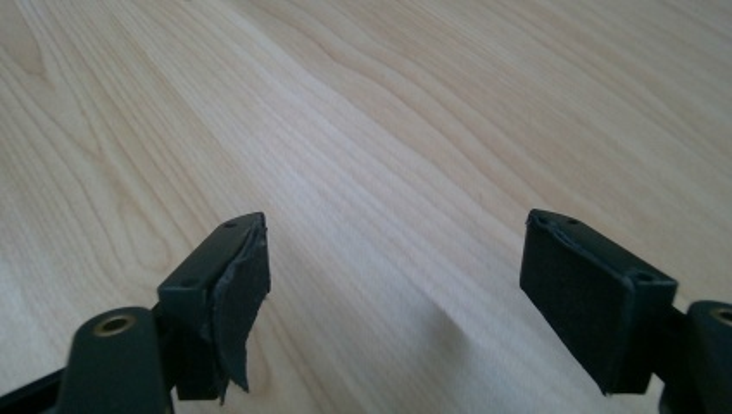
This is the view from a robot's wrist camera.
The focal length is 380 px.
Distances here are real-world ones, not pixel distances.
Q1. distance between the spot at pixel (235,175) and the spot at pixel (227,326)?
A1. 3.5 inches

Q2. distance between the spot at pixel (456,204) and the spot at pixel (157,140)?
A2. 4.9 inches

Q3. distance between the spot at pixel (530,340) and the spot at pixel (408,335)?
A3. 1.8 inches

Q4. What's the distance to the spot at pixel (408,335) from the camera position?
A4. 5.0 inches

Q5. Which has the larger depth value, the spot at pixel (456,204) or the spot at pixel (227,326)?
A5. the spot at pixel (456,204)

